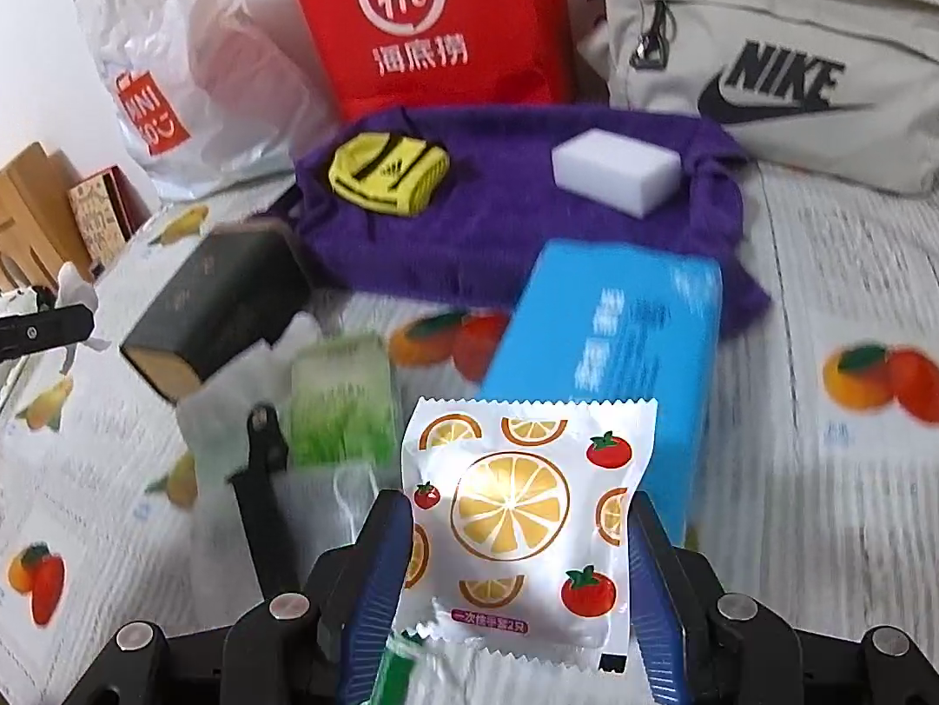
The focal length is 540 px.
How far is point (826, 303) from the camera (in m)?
0.277
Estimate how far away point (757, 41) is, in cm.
32.0
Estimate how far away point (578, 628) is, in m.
0.107
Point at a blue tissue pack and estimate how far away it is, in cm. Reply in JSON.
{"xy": [611, 320], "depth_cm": 21.6}
